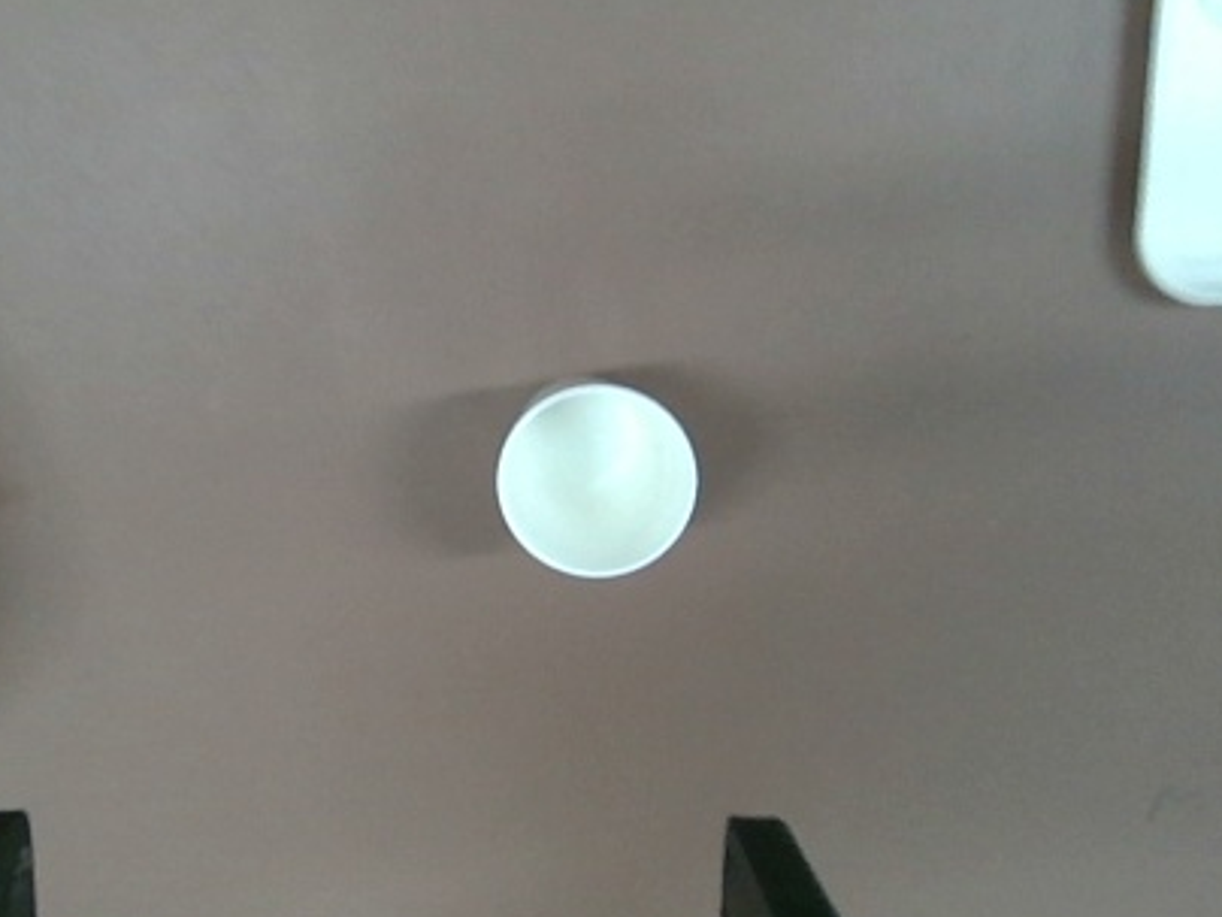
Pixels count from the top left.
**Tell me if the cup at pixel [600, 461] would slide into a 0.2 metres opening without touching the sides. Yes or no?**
Yes

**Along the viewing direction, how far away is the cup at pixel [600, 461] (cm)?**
Roughly 51.8 centimetres from the viewpoint.

